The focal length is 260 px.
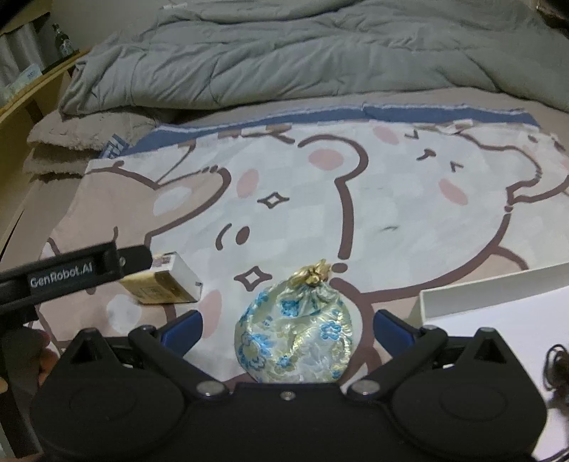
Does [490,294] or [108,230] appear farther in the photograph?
[108,230]

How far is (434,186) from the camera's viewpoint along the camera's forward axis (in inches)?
11.04

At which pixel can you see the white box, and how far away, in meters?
(498, 295), 0.171 meters

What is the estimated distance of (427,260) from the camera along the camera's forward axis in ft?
0.754

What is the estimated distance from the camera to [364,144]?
336mm

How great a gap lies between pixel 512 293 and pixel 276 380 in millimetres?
213

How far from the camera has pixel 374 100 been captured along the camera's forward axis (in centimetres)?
45.1

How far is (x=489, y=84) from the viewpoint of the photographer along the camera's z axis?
427mm

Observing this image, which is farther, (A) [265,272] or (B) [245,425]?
(A) [265,272]

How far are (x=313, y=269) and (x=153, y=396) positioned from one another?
0.545 feet

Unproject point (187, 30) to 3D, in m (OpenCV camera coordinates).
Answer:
(-0.288, -0.605, 0.512)

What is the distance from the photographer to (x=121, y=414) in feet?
0.128

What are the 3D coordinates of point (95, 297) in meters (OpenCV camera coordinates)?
(-0.256, 0.066, 0.274)

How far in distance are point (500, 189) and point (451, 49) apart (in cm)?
43.5

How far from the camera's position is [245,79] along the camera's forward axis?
1.564 feet

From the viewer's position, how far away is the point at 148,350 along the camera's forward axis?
7.0cm

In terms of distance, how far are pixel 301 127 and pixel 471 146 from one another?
10.44 inches

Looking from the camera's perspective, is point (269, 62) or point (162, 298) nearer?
point (162, 298)
